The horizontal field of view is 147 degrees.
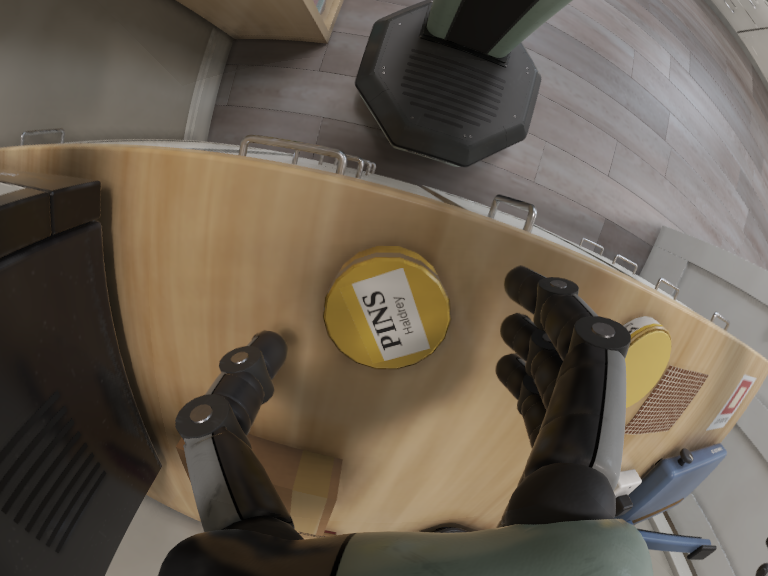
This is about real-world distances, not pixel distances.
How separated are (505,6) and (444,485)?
0.763m

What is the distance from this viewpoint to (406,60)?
0.626 m

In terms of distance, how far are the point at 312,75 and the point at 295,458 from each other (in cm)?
110.6

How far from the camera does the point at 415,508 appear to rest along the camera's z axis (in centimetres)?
28.8

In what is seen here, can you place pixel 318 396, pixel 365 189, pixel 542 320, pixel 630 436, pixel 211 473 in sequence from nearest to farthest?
pixel 211 473
pixel 542 320
pixel 365 189
pixel 318 396
pixel 630 436

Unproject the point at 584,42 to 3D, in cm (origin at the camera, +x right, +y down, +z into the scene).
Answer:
(81.2, -99.4, 71.8)

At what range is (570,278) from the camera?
0.567 feet

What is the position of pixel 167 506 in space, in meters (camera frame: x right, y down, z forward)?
(-0.440, 0.444, 0.376)

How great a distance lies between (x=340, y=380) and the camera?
0.207 metres

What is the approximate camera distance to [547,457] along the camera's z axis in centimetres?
3.9

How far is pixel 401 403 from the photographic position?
0.705 feet

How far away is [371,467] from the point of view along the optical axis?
9.88 inches

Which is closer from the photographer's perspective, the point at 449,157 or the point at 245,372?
the point at 245,372

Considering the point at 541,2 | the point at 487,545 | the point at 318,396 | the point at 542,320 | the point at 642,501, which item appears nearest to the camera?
the point at 487,545

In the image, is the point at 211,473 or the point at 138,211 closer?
the point at 211,473

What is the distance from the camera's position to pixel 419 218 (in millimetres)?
162

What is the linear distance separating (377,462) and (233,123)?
1.169m

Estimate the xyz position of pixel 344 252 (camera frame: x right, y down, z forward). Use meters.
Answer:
(-0.023, -0.020, 0.171)

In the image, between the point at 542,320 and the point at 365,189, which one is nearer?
the point at 542,320

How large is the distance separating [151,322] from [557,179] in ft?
4.059

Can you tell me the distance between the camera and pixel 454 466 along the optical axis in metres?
0.250

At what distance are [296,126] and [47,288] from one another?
3.291ft

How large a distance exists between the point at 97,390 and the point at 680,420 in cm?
69.1
